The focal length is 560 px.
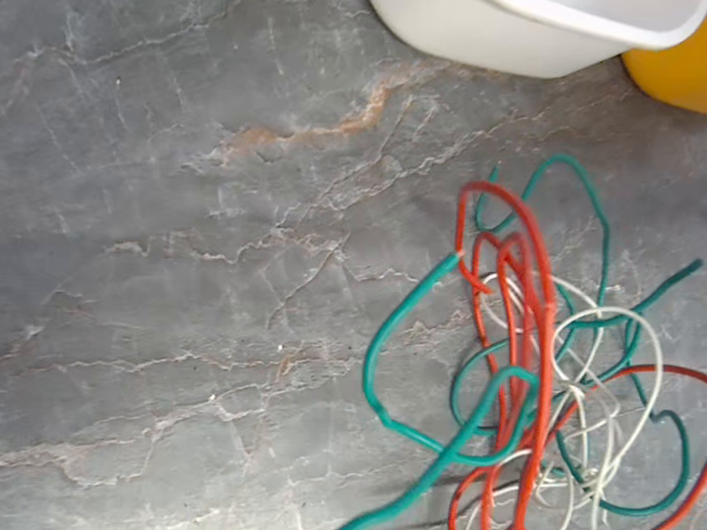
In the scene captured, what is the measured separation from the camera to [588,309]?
321mm

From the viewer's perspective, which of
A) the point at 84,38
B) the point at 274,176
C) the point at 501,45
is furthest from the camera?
the point at 501,45

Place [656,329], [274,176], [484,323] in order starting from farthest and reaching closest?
[656,329], [484,323], [274,176]

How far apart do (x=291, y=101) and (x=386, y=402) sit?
128 mm

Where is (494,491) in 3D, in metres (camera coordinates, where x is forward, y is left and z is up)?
(0.276, -0.068, -0.105)

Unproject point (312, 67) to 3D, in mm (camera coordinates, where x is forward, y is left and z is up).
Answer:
(253, 19, 77)

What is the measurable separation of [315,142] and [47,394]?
14.3 cm

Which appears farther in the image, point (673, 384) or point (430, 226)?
point (673, 384)

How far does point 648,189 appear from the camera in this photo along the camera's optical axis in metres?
0.36

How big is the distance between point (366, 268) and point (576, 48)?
0.12 metres

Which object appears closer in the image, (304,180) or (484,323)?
(304,180)

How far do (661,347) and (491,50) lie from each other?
7.81 inches

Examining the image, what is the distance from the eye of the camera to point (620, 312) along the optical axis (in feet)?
1.10

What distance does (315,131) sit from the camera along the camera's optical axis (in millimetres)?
250

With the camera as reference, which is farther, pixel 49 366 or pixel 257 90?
pixel 257 90

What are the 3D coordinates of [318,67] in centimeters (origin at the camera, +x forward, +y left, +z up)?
(25.4, 1.7, 7.8)

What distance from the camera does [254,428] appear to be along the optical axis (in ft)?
0.72

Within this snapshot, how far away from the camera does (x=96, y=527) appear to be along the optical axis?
0.19m

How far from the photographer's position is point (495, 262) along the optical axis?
0.958 ft

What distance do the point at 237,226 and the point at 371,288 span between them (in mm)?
66

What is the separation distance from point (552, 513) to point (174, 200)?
0.24 metres

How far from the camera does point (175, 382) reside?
207 millimetres

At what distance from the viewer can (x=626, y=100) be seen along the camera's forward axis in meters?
0.36
